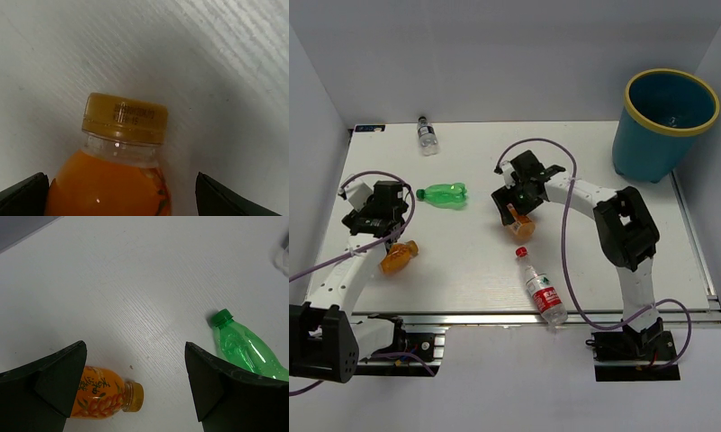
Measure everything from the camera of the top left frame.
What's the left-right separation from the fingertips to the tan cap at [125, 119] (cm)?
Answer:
0.3 cm right
